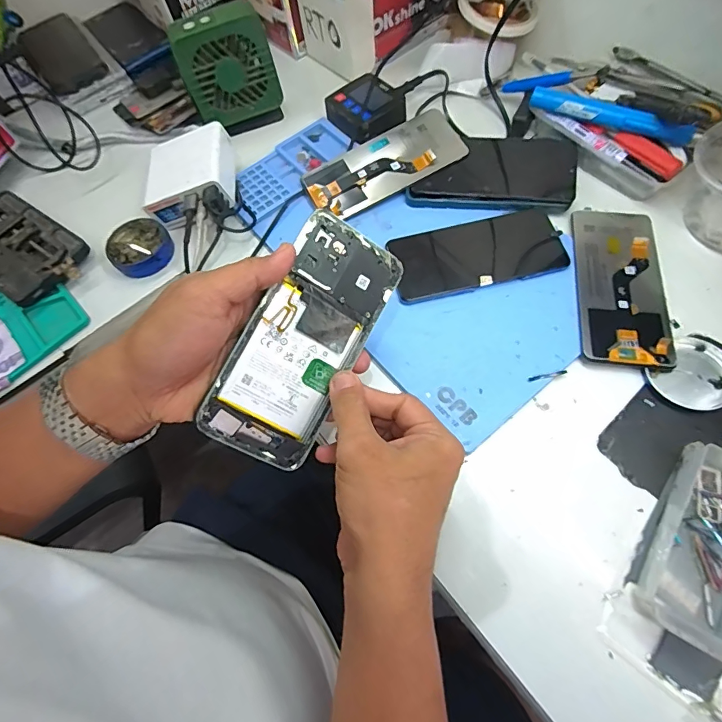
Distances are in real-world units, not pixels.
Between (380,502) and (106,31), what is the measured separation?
787 millimetres

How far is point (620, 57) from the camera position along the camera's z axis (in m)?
0.450

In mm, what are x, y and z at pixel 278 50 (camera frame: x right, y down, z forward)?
(-106, -399, 562)

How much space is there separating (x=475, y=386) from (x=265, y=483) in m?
0.289

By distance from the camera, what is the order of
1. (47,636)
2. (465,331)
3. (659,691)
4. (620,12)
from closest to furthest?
(47,636)
(659,691)
(465,331)
(620,12)

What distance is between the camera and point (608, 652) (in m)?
0.289

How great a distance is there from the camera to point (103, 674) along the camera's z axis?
0.237 m

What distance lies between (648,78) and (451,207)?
23.7 centimetres

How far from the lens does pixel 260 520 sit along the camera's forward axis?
0.507 metres

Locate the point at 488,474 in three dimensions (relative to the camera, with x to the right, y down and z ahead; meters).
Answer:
(0.099, 0.088, 0.341)

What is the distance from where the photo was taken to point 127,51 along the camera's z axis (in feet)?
1.885

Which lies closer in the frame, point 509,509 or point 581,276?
point 509,509

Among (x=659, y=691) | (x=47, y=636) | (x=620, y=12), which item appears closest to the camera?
(x=47, y=636)

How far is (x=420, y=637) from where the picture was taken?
227 mm

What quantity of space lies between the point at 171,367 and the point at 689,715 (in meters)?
0.380

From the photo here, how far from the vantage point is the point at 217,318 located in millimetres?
245

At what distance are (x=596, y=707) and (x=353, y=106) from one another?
1.810ft

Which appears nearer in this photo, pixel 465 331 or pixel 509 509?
pixel 509 509

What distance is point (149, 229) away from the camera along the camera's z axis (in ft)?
1.510

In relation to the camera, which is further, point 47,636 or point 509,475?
point 509,475

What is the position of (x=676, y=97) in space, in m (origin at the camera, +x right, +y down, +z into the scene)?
(0.308, -0.258, 0.429)

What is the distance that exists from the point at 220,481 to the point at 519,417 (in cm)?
35.0

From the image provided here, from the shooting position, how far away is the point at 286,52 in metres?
0.567
